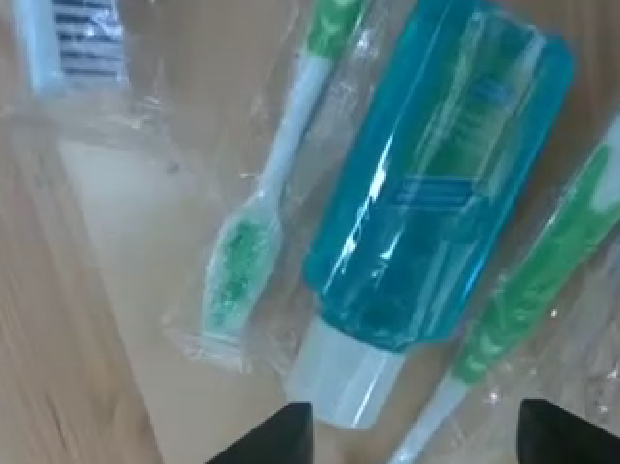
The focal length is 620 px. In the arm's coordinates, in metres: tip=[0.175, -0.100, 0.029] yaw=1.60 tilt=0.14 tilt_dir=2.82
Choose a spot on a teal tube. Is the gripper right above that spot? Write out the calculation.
Teal tube: at (432, 192)
Going straight down, the gripper lands at: (403, 364)
Gap right in the picture ≈ 0.005 m
Gap up in the picture ≈ 0.039 m
Picture right, in the arm's axes = (cos(yaw), sin(yaw)) = (cos(1.60), sin(1.60)) = (-0.029, 1.000)
Picture up, in the arm's axes = (-sin(yaw), cos(yaw)) = (-1.000, -0.029)
Move = gap right · picture right + gap up · picture up = 0.005 · (-0.029, 1.000) + 0.039 · (-1.000, -0.029) = (-0.039, 0.004) m
New position = tip + move = (0.175, -0.100) + (-0.039, 0.004) = (0.136, -0.096) m
Length of the move = √((-0.039)² + 0.004²) = 0.039 m
Lined up (within 0.02 m)? 0.039 ≥ 0.02, so no
